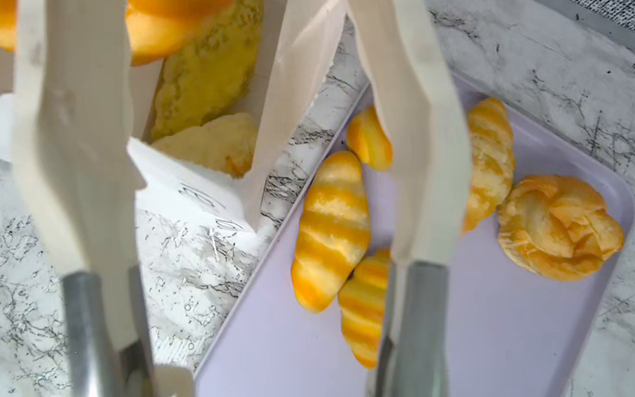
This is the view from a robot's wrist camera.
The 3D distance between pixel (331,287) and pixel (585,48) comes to 350 mm.
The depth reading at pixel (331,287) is 337 mm.
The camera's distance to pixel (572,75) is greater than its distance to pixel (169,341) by 83 mm.
